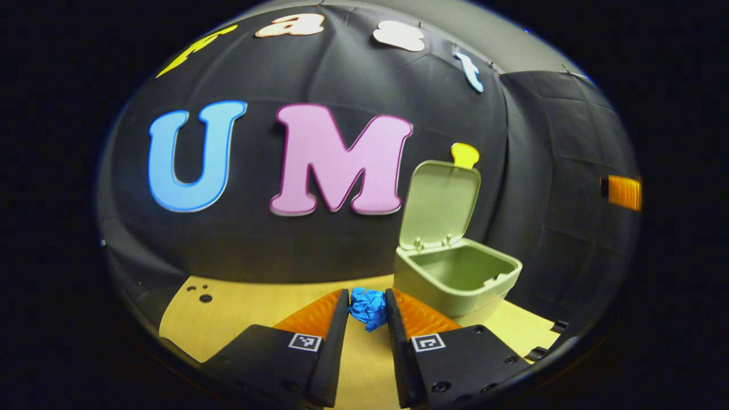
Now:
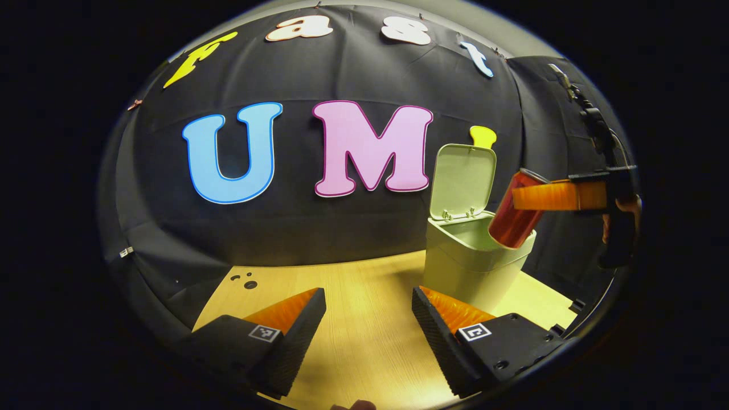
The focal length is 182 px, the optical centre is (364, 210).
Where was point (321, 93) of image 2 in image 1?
[291, 94]
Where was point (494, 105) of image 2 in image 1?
[480, 121]
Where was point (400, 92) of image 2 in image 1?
[379, 100]
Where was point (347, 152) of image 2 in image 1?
[310, 164]
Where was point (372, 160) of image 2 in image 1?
[338, 175]
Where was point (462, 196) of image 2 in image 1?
[438, 221]
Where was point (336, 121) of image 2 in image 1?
[301, 127]
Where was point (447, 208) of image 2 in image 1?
[421, 236]
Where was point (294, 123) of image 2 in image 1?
[258, 126]
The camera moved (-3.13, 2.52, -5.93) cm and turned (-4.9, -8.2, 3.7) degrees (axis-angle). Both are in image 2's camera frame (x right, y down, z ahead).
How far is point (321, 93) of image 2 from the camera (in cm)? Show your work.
Same point in image 1: (291, 94)
Lens distortion: too large to triangulate
Depth ≈ 36.9 cm
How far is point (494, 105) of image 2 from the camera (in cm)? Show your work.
Same point in image 1: (480, 121)
Lens distortion: too large to triangulate
Depth ≈ 47.8 cm
